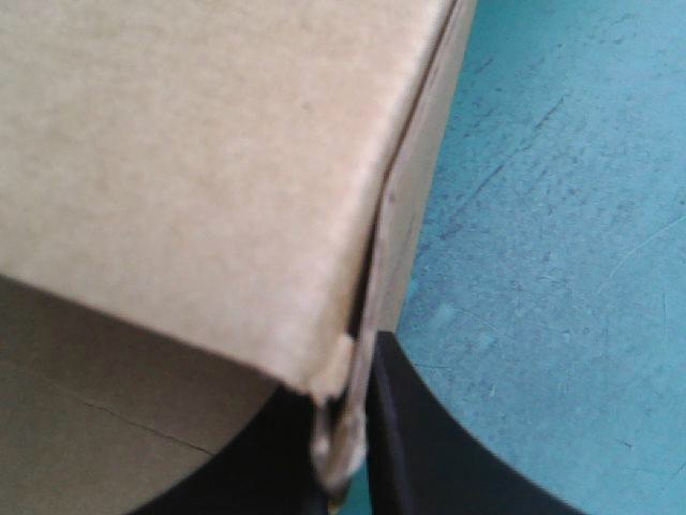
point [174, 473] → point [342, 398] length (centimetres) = 14.3
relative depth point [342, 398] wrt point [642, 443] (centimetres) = -12.5
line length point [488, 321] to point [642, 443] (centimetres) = 7.8
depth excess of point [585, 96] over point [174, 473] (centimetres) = 8.7
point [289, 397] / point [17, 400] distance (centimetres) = 17.3
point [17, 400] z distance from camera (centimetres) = 21.1
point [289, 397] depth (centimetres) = 9.1
